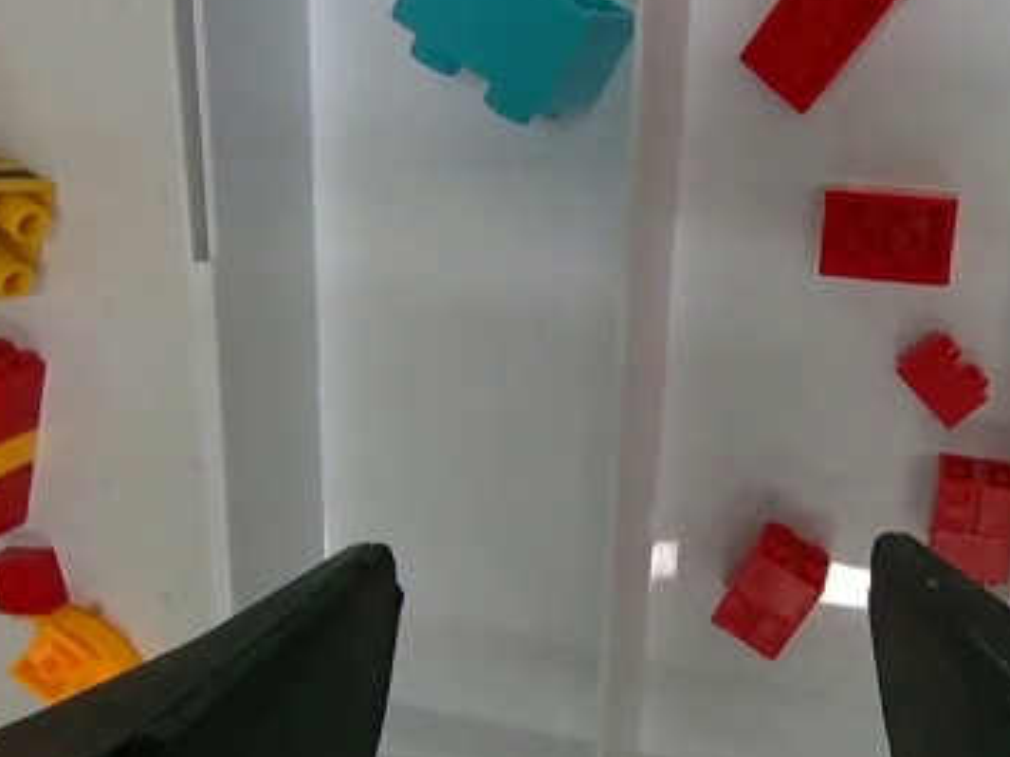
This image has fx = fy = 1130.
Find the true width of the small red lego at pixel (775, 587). About 1.7 cm.
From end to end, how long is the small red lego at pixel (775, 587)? About 2.4 cm.
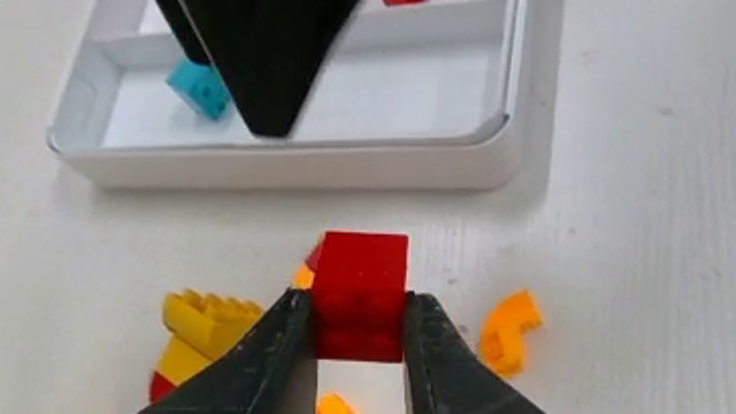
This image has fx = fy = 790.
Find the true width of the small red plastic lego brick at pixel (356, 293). About 1.5 cm.
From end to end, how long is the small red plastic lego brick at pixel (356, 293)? About 2.2 cm.
